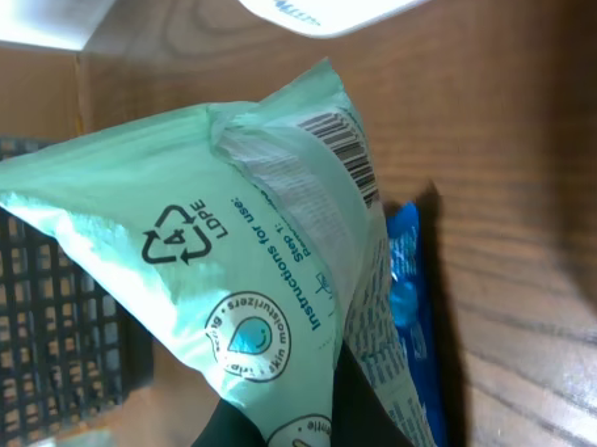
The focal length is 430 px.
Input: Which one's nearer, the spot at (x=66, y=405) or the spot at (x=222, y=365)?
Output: the spot at (x=222, y=365)
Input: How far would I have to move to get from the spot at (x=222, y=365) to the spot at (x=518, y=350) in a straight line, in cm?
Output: 13.3 centimetres
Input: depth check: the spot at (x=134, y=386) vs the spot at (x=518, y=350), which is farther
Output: the spot at (x=134, y=386)
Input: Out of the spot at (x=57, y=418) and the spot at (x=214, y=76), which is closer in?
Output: the spot at (x=214, y=76)
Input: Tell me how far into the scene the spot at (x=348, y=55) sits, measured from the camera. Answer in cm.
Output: 21.6 centimetres
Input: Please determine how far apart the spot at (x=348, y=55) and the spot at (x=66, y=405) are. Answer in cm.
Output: 51.4 centimetres
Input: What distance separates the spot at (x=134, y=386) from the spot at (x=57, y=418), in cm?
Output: 9.4 centimetres
